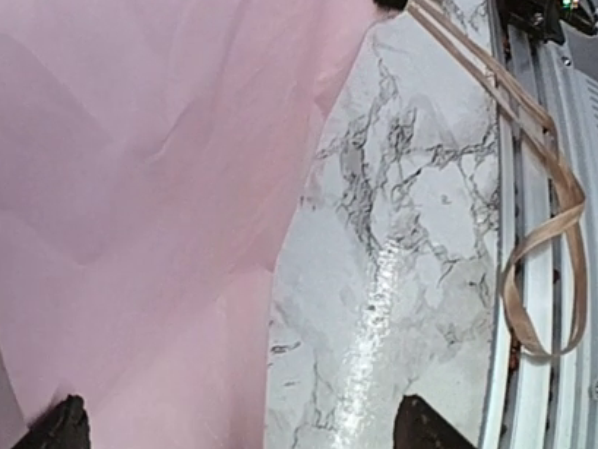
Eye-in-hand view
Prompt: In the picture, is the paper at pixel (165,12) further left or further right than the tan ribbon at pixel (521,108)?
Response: left

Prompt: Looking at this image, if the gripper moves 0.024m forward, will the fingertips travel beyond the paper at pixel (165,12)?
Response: No.

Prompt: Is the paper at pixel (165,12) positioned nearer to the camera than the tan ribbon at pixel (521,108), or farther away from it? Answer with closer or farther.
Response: closer

